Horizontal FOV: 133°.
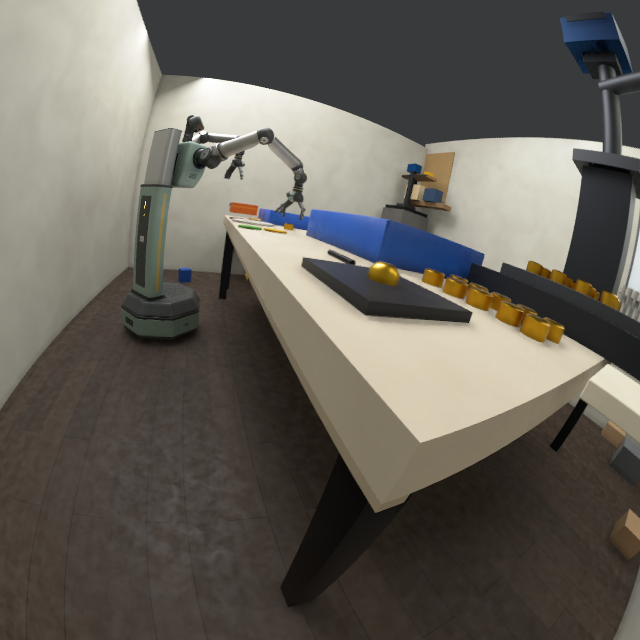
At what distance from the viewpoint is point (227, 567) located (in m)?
0.51

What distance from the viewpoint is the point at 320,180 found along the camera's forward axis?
326.7 cm

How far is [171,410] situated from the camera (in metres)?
1.04

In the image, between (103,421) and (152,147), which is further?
(152,147)

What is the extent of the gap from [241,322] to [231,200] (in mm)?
1783

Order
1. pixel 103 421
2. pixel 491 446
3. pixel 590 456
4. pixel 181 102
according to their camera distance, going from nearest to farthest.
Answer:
1. pixel 491 446
2. pixel 103 421
3. pixel 590 456
4. pixel 181 102

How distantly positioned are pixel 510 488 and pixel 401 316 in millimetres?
1257

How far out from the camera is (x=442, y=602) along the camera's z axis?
45.1 cm

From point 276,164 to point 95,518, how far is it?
354.9 centimetres

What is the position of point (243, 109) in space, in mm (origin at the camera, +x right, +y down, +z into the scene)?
(-912, -2511, 2542)

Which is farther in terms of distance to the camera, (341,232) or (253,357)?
(253,357)

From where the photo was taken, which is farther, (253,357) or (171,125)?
(171,125)

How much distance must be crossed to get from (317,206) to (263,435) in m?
3.06

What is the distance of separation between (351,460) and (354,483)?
0.270 ft

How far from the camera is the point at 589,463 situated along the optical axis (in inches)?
39.75

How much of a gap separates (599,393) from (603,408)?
1.8cm

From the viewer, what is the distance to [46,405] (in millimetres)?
749

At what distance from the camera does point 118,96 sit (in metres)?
1.26

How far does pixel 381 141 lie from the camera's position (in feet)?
10.80

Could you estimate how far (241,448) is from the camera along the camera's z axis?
3.162ft

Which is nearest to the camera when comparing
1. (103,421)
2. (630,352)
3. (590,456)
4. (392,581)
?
(630,352)

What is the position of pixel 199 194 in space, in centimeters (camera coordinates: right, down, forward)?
(-141.9, -147.8, 281.4)

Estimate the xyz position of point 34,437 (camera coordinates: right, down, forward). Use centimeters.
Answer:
(-111.6, 45.9, 58.9)
